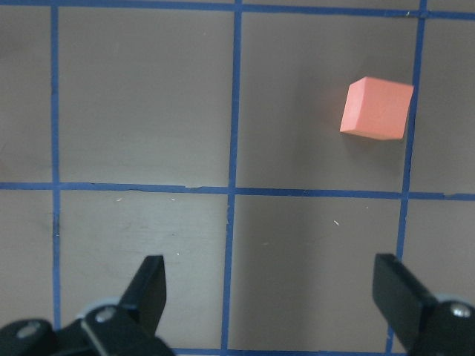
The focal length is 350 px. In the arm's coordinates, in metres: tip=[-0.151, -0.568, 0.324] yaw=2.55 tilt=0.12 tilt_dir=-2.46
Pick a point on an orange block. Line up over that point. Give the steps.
Orange block: pixel (376, 107)
Spot straight below the gripper: (249, 183)
Gap right in the image ≈ 0.149 m
Gap up in the image ≈ 0.093 m
Image right, in the arm's axes = (cos(yaw), sin(yaw)) = (cos(2.55), sin(2.55)) = (-0.830, 0.558)
Image up, in the arm's axes = (-sin(yaw), cos(yaw)) = (-0.558, -0.830)
Move = gap right · image right + gap up · image up = 0.149 · (-0.830, 0.558) + 0.093 · (-0.558, -0.830) = (-0.176, 0.006) m
New position = tip + move = (-0.151, -0.568) + (-0.176, 0.006) = (-0.327, -0.562) m
Length of the move = √((-0.176)² + 0.006²) = 0.176 m
Lined up to begin with (within 0.02 m)? 0.176 ≥ 0.02, so no
